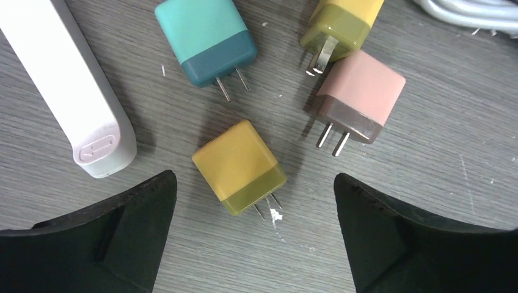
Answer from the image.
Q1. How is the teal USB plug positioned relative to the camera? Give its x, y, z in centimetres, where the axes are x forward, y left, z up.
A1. 13.7, 2.8, 6.3

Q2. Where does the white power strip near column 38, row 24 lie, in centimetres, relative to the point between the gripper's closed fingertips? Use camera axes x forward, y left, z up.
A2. -1.3, 11.2, 8.2

